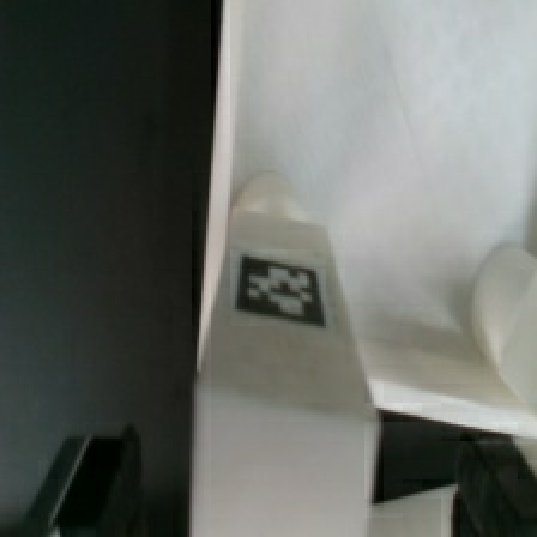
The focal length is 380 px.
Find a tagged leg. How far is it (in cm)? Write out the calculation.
Position in the image: (284, 360)
Endpoints: (204, 357), (356, 357)
Apparent size = 356 - 204 = 152 px
Actual size ≈ 2.8 cm
Depth = focal length * actual size / apparent size = 380 * 2.8 / 152 = 7.0 cm
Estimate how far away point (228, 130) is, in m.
0.127
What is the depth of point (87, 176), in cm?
15.1
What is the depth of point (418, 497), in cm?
19.8
